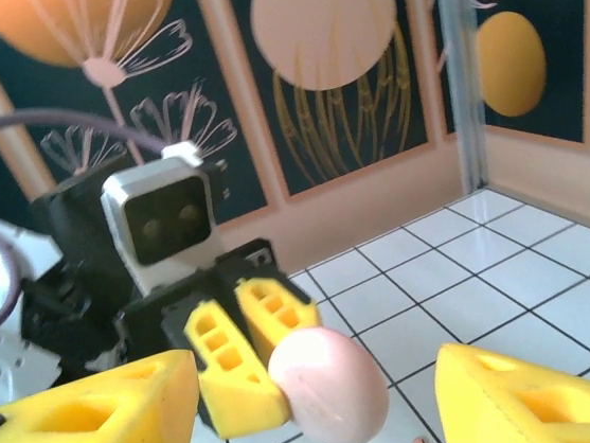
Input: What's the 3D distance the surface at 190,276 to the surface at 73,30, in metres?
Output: I'd say 0.544 m.
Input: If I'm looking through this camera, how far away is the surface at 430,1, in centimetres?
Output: 74.3 cm or so.
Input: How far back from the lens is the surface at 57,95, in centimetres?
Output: 61.7 cm, roughly.
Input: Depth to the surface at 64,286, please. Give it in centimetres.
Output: Roughly 29.4 cm.
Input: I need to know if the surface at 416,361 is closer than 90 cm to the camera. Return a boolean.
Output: True
